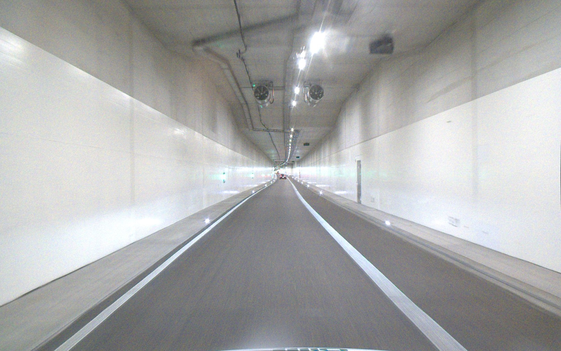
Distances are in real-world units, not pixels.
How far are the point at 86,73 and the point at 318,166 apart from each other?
47420 mm

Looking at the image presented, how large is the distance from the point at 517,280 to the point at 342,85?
64.8 feet

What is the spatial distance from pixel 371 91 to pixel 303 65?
3.41 metres

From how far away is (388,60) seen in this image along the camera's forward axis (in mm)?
18212

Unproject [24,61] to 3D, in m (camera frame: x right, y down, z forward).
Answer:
(-3.23, -1.32, 5.86)

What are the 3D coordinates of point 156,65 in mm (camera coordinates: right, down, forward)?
(-3398, -2699, 12465)

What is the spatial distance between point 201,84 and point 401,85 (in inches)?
336

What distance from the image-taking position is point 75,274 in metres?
7.03

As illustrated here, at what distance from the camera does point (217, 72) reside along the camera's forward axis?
21292 millimetres

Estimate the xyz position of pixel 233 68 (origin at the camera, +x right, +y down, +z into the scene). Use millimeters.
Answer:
(-2242, -4328, 20668)

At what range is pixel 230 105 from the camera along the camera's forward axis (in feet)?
102

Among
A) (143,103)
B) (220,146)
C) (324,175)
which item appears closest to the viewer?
(143,103)

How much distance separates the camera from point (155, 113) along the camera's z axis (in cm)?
1209

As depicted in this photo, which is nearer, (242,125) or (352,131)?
(352,131)

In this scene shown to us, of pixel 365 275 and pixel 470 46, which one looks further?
pixel 470 46

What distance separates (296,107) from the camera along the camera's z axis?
106 feet

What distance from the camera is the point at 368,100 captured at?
2218 centimetres

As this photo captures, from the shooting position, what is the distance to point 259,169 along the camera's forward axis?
205 ft

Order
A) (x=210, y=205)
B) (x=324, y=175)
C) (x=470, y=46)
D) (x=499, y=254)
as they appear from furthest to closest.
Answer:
(x=324, y=175) → (x=210, y=205) → (x=470, y=46) → (x=499, y=254)

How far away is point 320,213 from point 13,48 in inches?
548

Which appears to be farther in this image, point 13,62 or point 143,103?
point 143,103

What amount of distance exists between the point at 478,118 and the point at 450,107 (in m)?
1.69

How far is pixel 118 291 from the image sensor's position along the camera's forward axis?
624cm
